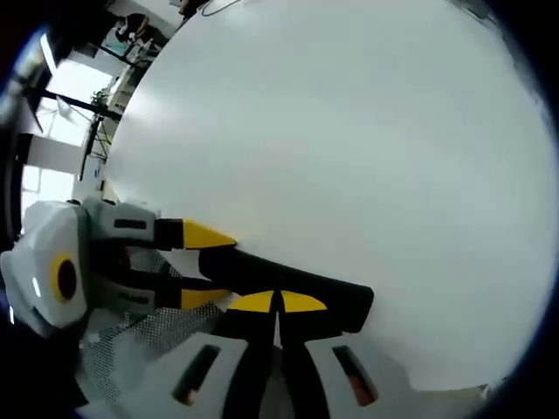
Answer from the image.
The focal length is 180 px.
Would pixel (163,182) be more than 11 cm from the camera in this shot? yes
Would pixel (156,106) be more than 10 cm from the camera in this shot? yes
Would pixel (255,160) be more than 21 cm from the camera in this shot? no
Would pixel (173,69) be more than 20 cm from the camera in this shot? yes
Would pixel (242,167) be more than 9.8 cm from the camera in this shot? yes
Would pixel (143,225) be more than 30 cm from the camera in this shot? no
